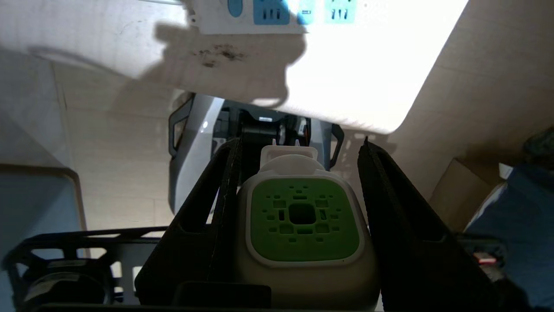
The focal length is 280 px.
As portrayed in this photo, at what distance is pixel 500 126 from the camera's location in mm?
1310

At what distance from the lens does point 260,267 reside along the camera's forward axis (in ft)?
0.259

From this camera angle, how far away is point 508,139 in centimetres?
133.9

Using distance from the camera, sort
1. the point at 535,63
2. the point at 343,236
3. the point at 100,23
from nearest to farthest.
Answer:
the point at 343,236, the point at 100,23, the point at 535,63

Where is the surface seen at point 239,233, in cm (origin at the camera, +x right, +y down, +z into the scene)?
(-1.2, 2.2, 8.7)

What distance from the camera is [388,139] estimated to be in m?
1.280

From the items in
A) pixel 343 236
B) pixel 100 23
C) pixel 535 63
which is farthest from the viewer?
pixel 535 63

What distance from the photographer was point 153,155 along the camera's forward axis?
3.932 feet

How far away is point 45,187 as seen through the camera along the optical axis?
1.092 metres

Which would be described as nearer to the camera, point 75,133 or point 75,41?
point 75,41

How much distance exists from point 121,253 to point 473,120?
1.462 metres

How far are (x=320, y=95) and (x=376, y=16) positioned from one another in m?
0.104

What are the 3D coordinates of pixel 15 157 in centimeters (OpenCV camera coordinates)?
(-104.2, -1.5, 111.6)

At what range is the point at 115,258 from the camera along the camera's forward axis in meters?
0.390

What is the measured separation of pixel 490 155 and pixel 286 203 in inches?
64.65

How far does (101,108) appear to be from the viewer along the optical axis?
107.9cm

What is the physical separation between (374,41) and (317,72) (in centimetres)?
7.2

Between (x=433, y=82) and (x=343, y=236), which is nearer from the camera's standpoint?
(x=343, y=236)

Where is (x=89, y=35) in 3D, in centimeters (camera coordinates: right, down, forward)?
(-18.5, -12.3, 27.5)

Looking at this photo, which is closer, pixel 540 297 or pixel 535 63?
pixel 540 297

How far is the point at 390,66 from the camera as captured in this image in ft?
1.115
